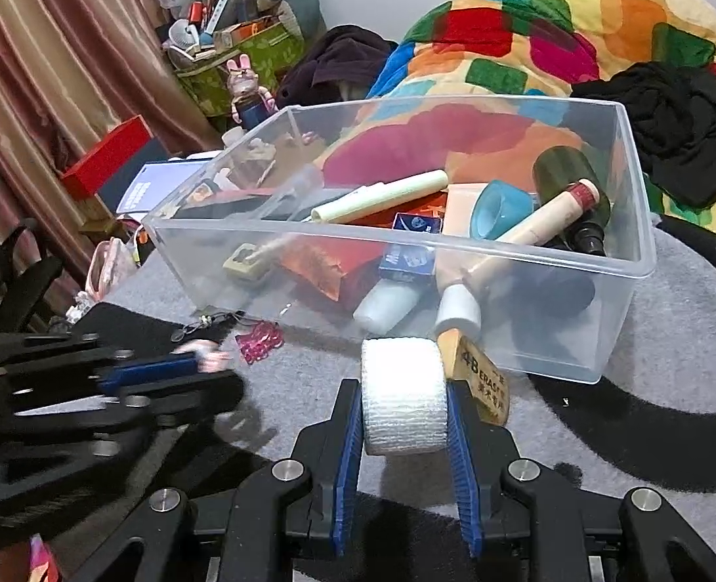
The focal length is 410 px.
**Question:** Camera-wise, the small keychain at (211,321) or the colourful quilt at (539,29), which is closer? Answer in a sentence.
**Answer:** The small keychain is nearer the lens.

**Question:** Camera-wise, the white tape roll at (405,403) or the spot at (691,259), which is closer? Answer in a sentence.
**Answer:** The white tape roll at (405,403) is nearer the lens.

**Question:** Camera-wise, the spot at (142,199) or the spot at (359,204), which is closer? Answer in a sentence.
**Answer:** The spot at (359,204) is nearer the lens.

